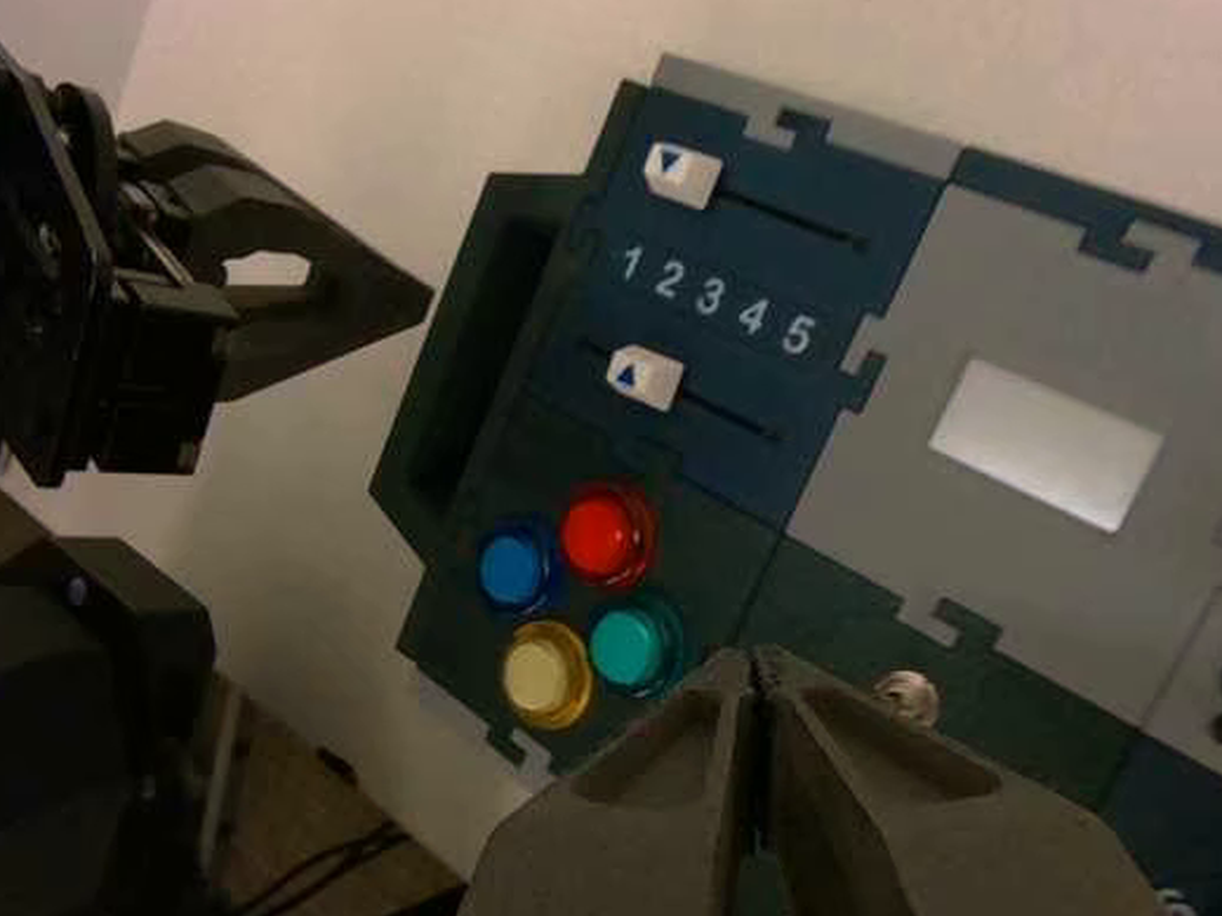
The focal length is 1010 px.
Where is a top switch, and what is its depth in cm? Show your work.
Position in the image: (683, 170)
Endpoints: (644, 162), (715, 186)
Apparent size = √((715 - 644)² + (186 - 162)²) = 75 px
True size ≈ 2.2 cm
Distance from the camera = focal length · true size / apparent size = 1010 · 2.2 / 75 = 29.6 cm
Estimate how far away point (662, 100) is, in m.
0.307
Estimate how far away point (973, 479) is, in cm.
25.6
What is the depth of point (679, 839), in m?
0.082
